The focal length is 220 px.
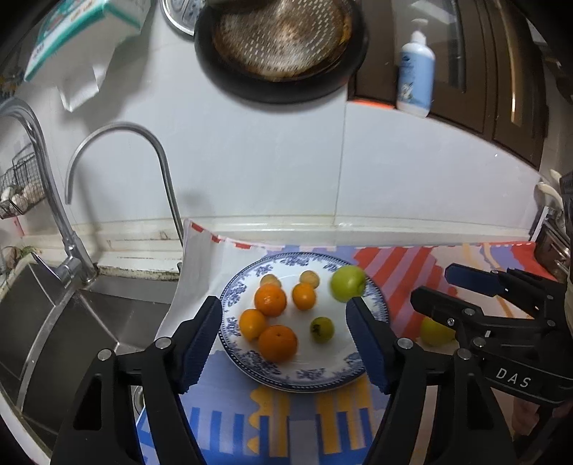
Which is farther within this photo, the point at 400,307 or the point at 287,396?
the point at 400,307

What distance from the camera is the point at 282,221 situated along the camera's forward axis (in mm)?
365

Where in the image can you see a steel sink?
[54,322]

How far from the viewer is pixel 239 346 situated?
0.22 meters

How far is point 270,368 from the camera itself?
0.20 meters

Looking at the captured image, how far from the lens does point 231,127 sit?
275mm

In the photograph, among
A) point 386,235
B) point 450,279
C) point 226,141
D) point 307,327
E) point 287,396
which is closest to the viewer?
point 450,279

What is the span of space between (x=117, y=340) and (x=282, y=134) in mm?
393

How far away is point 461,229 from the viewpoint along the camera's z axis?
36.3 cm

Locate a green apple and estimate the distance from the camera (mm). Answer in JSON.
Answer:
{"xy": [346, 288], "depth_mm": 263}

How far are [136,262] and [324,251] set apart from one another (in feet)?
1.16

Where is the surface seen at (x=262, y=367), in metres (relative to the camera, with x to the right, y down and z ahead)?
(-0.022, 0.128, 0.201)

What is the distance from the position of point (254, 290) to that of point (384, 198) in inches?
10.14

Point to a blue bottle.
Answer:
(415, 72)

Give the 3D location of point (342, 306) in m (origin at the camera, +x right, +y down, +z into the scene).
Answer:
(0.079, 0.084, 0.278)

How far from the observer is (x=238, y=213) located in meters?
0.36

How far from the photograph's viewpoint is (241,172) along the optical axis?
31.6 centimetres

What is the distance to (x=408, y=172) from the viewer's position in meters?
0.31

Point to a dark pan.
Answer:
(279, 47)

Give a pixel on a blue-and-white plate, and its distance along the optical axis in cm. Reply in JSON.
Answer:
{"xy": [322, 377], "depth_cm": 19.0}

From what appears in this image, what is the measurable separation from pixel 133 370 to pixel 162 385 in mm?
20

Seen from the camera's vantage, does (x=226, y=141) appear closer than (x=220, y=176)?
Yes

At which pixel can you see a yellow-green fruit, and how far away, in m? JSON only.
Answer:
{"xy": [435, 331], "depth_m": 0.198}
